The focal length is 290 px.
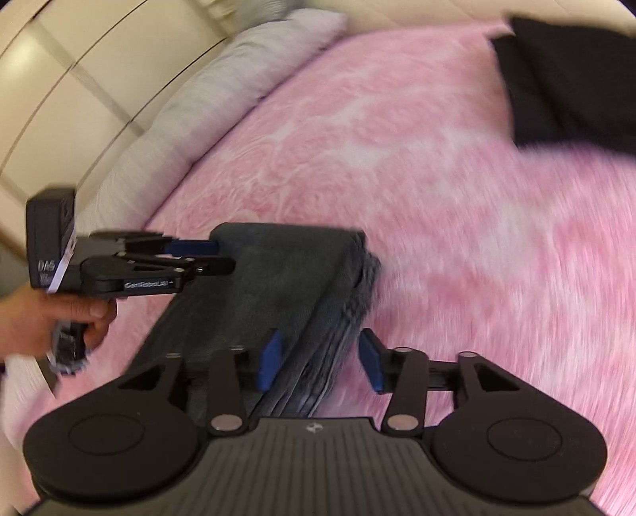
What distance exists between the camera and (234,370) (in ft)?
0.259

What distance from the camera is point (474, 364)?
78mm

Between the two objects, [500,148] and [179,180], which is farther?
[179,180]

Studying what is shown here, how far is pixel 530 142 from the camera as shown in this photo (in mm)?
176

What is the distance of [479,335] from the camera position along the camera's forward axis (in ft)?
0.496

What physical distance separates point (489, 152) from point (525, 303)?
0.145 meters

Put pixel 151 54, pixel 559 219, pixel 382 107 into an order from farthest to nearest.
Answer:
1. pixel 151 54
2. pixel 382 107
3. pixel 559 219

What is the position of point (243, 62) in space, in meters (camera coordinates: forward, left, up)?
(0.578, 0.171, 0.503)

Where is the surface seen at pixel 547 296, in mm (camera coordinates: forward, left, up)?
(134, -140, -17)

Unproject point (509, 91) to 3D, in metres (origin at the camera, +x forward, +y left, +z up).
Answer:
(0.176, -0.168, 0.151)

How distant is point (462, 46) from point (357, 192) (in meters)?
0.340

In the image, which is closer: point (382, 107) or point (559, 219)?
point (559, 219)

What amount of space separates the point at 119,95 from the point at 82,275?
186.3 cm

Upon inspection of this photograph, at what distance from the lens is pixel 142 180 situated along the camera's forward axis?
0.584m

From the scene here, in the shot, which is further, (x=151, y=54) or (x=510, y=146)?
(x=151, y=54)

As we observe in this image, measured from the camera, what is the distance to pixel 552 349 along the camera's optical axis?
0.119m

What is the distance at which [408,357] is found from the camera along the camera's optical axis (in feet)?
0.286

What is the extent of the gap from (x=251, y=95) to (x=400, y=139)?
0.503m

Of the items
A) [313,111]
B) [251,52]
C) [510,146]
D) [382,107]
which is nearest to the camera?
[510,146]

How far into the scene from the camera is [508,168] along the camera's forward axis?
193mm

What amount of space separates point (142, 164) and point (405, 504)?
0.746m

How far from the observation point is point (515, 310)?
0.473 feet

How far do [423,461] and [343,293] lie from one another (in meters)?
0.127
